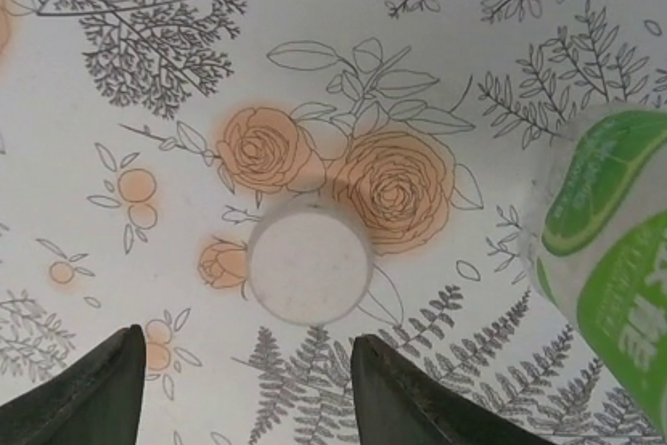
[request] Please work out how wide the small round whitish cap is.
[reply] 0.038 m
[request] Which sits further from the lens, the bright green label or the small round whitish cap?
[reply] The small round whitish cap
